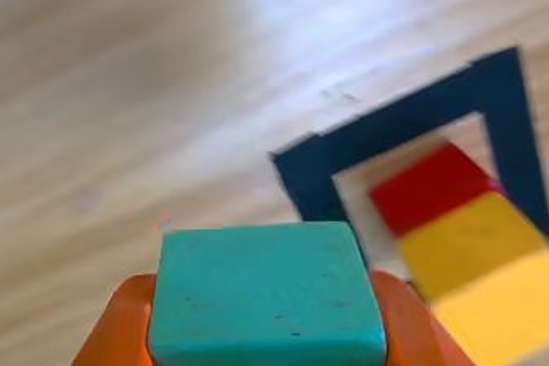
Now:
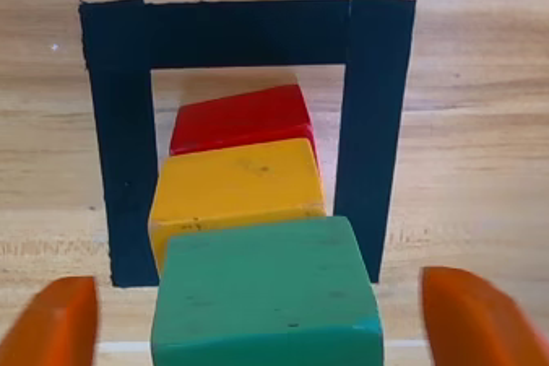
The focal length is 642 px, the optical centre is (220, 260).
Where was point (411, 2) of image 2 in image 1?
[514, 48]
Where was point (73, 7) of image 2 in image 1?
[267, 158]
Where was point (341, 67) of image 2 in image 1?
[477, 114]
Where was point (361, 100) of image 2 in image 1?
[501, 129]
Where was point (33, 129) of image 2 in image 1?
hidden
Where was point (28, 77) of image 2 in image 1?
[248, 219]
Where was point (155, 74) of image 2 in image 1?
[335, 177]
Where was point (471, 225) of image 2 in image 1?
out of view
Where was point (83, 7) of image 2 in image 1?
[272, 156]
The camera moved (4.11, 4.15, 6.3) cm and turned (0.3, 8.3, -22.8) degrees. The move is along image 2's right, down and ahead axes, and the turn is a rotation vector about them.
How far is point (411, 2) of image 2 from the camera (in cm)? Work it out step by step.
Match in image 1: (514, 48)
Lens distortion: small
With the camera's turn undone = (514, 48) rotated by (-0.3, -8.3, 22.8) degrees = (463, 169)
Disparity in y = 169 - 2 = 167 px
Pixels from centre = 169 - 260 = -91 px
Depth = (focal length * move down - pixels from centre * move ahead) / disparity = (642 * 4.15 - (-91) * 6.3) / 167 = (2664.3 - (-573.3)) / 167 = 3237.6 / 167 = 19.4 cm
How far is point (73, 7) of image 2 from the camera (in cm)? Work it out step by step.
Match in image 1: (267, 158)
Lens distortion: small
With the camera's turn undone = (267, 158) rotated by (-0.3, -8.3, 22.8) degrees = (211, 170)
Disparity in y = 170 - 7 = 163 px
Pixels from centre = 170 - 260 = -90 px
Depth = (focal length * move down - pixels from centre * move ahead) / disparity = (642 * 4.15 - (-90) * 6.3) / 163 = (2664.3 - (-567)) / 163 = 3231.3 / 163 = 19.8 cm
